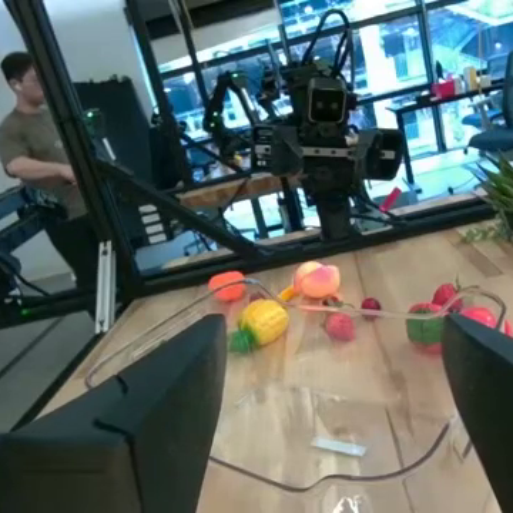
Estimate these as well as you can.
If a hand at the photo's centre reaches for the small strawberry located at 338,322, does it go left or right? right
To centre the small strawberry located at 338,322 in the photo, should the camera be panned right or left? right
